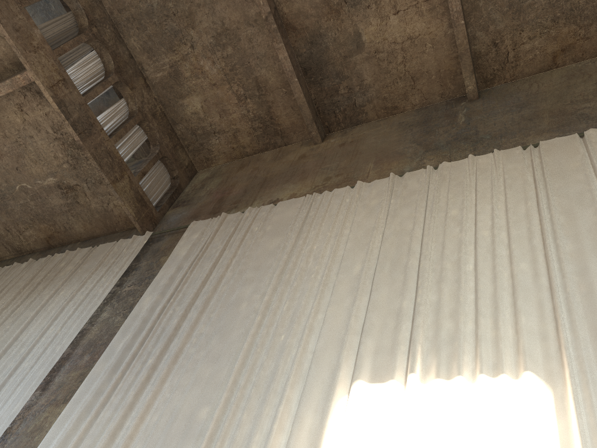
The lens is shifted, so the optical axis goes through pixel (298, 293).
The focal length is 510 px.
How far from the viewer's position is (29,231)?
40.6 feet

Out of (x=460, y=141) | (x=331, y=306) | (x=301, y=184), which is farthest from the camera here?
(x=301, y=184)

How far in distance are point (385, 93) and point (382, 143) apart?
128cm

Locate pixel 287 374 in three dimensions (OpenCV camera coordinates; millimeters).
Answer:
(-121, 910, 5767)

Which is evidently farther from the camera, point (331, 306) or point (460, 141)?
point (460, 141)

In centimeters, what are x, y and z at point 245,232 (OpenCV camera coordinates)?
(-91, -103, 870)

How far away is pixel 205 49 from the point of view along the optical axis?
1057 cm

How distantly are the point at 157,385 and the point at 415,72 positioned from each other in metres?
7.56

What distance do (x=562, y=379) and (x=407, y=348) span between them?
150 centimetres

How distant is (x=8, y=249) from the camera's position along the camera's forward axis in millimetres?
13045

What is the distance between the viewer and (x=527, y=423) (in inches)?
165

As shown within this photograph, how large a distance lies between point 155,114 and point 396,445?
31.7ft

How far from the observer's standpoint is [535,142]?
25.2 feet

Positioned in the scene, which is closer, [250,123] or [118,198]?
[118,198]

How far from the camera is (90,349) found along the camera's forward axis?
8178mm

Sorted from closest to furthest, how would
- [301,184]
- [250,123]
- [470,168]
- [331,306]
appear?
[331,306], [470,168], [301,184], [250,123]

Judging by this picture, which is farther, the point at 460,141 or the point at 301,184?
the point at 301,184

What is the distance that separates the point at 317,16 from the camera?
962cm

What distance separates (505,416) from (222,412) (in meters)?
2.93

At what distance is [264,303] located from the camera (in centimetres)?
685

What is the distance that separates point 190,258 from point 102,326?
1850mm

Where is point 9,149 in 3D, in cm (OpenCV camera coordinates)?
(-608, -303, 1076)

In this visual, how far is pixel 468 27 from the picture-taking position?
9.14 meters
